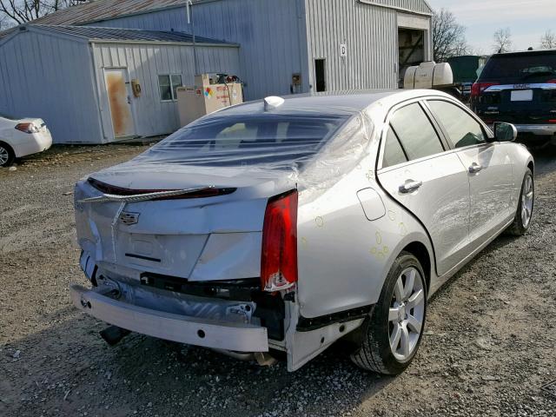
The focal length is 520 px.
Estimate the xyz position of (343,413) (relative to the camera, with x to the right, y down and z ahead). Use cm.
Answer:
(34, 106, 267)

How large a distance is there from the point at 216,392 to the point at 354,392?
774 mm

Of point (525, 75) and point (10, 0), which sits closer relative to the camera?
point (525, 75)

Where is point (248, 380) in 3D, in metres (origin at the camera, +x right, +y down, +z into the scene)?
(-0.17, 1.01, 3.01)

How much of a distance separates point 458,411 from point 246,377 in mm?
1185

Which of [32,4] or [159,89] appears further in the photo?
[32,4]

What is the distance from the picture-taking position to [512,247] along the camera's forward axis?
491cm

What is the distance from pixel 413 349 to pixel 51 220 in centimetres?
558

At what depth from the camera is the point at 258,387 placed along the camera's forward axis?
9.64 feet

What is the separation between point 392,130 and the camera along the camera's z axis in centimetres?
324

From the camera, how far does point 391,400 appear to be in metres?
2.76

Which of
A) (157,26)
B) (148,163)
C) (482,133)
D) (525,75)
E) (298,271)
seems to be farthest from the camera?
(157,26)

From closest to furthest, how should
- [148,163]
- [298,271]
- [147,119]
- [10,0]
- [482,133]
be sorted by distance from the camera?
[298,271] < [148,163] < [482,133] < [147,119] < [10,0]

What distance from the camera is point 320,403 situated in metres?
2.76

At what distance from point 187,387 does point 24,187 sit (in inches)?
320

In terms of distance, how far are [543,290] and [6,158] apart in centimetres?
1194

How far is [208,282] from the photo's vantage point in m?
2.46

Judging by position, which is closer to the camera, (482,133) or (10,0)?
(482,133)

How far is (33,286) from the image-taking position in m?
4.67

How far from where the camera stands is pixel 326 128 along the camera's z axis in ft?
10.4

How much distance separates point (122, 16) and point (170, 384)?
23.7 m

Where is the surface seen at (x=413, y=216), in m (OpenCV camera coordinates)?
(0.79, 0.05, 3.00)

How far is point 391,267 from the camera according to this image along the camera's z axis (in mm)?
2783
